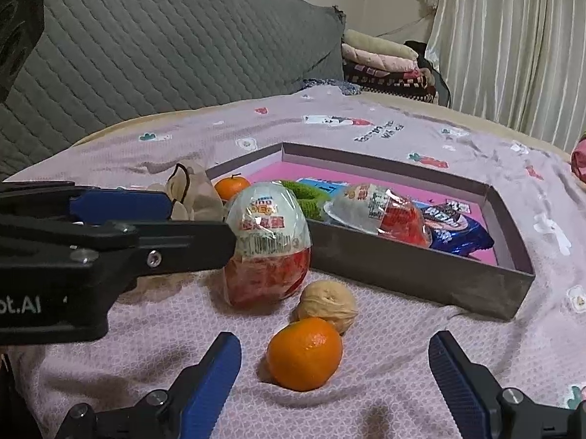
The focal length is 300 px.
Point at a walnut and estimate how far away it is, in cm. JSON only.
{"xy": [327, 304], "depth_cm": 16.4}
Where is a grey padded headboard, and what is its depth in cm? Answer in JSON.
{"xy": [144, 56], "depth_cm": 56.6}
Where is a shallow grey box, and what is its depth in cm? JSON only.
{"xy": [511, 289], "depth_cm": 17.6}
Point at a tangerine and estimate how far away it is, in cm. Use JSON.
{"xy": [305, 352], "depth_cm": 13.3}
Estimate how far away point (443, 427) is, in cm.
12.3
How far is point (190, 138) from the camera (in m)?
0.471
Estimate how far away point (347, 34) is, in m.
1.618
